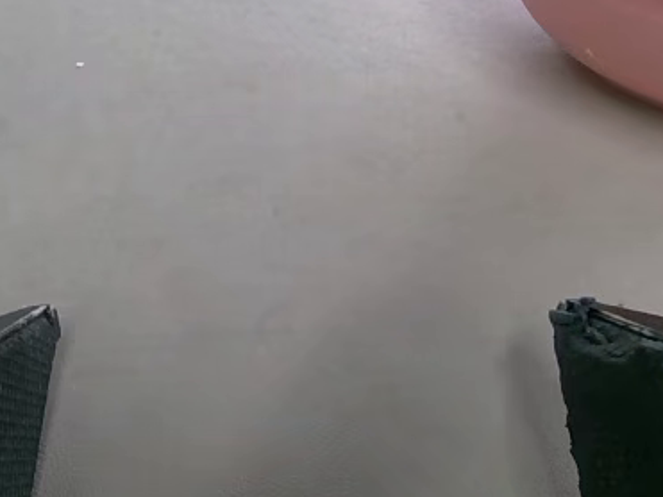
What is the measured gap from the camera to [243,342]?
4.34 inches

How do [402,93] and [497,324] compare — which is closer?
[497,324]

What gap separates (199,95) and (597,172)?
0.287 feet

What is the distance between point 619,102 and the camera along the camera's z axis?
0.177 metres

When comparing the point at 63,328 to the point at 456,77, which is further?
the point at 456,77

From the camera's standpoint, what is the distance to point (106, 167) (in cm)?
13.5

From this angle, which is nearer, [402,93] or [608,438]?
[608,438]

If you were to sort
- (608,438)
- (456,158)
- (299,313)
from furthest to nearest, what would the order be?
(456,158) → (299,313) → (608,438)

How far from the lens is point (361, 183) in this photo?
0.469 ft

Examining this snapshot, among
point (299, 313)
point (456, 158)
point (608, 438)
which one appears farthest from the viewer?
point (456, 158)

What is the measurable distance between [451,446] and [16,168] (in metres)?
0.094

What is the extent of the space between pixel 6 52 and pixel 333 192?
0.286 feet

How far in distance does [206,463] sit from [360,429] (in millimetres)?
23

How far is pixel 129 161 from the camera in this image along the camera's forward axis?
0.450ft

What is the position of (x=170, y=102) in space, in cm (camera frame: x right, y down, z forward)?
(-3.6, -3.2, 15.4)

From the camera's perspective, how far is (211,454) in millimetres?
96

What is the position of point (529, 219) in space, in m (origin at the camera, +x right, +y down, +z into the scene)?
(0.038, -0.006, 0.142)

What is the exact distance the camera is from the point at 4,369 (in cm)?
7.5

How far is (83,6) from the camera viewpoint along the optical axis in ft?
0.590

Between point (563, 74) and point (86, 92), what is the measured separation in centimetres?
11.7

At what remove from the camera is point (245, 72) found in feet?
0.547

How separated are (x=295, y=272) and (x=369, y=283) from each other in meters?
0.013

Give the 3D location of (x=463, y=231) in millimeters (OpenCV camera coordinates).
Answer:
(25, -3, 136)
